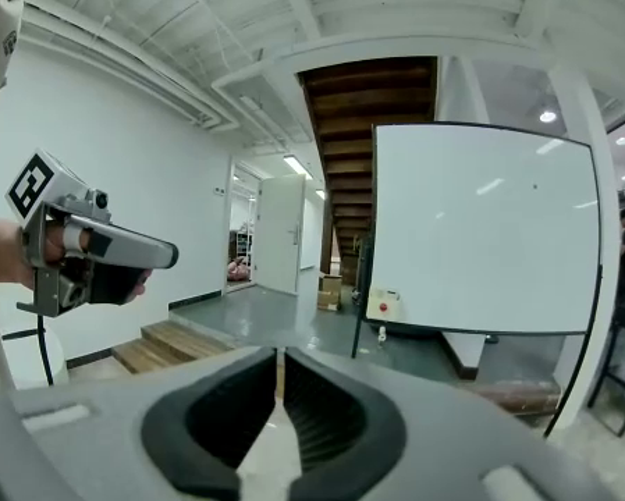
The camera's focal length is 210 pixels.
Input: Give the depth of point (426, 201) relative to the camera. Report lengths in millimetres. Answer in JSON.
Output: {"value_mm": 835}
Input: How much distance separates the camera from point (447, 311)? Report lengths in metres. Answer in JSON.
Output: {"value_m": 0.809}
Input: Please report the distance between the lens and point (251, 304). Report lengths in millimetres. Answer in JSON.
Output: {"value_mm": 2659}
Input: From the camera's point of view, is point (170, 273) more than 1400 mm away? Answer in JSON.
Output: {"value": true}
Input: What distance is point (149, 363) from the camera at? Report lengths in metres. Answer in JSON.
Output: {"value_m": 1.270}
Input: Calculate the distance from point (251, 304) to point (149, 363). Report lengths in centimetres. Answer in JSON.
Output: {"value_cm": 148.6}
